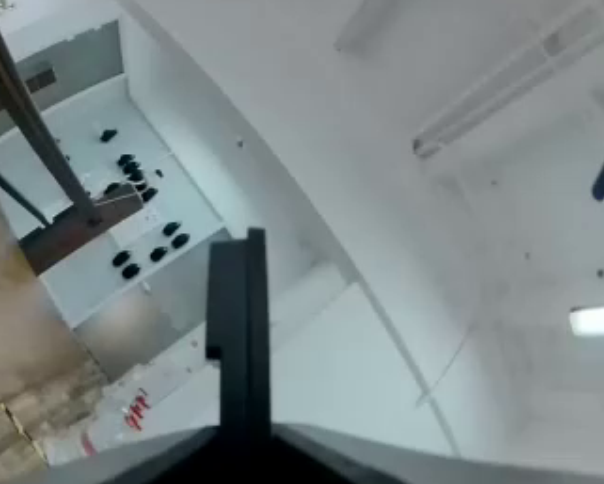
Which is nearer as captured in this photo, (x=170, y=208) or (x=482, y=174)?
(x=482, y=174)

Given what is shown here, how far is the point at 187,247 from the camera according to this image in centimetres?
389.3

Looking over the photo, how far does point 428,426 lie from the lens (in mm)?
2206

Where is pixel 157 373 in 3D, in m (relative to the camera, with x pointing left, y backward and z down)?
(1.434, -2.407, 1.327)

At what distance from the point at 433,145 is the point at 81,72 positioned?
4.456 metres

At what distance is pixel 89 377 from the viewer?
217.6cm

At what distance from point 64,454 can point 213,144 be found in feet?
13.870

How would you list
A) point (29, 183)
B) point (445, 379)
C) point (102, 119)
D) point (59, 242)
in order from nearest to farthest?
1. point (59, 242)
2. point (445, 379)
3. point (29, 183)
4. point (102, 119)

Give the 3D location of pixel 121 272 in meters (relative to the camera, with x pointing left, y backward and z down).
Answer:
(2.445, -3.352, 0.355)

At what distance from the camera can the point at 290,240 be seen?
447.3 centimetres

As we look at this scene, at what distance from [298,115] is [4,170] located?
13.247 feet

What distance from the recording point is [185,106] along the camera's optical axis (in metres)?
4.107

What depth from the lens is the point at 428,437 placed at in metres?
2.177

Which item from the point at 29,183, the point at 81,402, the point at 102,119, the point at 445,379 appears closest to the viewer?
the point at 81,402

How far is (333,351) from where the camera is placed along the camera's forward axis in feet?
6.555

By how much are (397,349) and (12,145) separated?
546.2cm

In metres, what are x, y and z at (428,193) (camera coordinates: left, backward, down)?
(-1.249, -2.857, -0.498)

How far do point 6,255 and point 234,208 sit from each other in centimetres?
370.3

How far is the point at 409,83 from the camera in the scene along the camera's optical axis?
2.778 metres

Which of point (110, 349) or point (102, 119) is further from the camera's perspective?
point (102, 119)

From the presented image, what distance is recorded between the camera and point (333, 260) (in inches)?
93.49

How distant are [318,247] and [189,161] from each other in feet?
7.944

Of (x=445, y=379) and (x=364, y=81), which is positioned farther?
(x=364, y=81)
